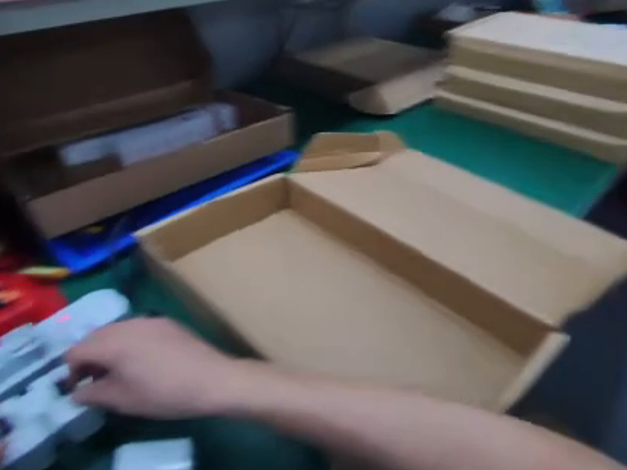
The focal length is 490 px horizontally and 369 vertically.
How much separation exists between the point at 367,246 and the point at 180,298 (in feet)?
0.771

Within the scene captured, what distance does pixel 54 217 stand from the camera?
645mm

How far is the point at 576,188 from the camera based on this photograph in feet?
2.940

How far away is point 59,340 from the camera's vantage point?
0.557 m

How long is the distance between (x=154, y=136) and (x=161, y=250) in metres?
0.333

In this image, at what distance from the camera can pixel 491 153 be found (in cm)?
95.2

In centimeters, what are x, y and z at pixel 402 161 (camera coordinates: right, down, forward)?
(15.3, -16.6, 84.6)

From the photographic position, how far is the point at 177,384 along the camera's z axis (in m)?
0.427

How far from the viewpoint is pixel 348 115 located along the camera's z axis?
1.027 metres

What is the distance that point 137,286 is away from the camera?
2.093ft

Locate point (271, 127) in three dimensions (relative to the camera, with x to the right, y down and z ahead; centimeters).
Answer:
(-6.4, -21.7, 73.6)

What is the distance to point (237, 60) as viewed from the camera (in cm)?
98.2

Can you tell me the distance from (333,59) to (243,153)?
58.4 centimetres

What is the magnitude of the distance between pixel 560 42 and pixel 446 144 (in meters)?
0.311

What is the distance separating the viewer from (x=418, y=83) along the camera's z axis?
3.477ft

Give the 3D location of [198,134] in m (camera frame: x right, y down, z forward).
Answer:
(-0.210, -0.237, 0.852)
